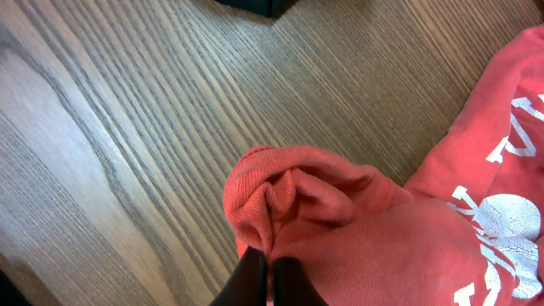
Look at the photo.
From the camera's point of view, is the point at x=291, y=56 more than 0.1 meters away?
yes
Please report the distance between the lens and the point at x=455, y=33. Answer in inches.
7.3
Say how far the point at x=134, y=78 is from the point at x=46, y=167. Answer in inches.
3.7
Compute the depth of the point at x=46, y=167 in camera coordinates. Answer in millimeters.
202
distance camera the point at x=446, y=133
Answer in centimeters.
18.9
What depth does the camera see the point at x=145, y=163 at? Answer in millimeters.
199
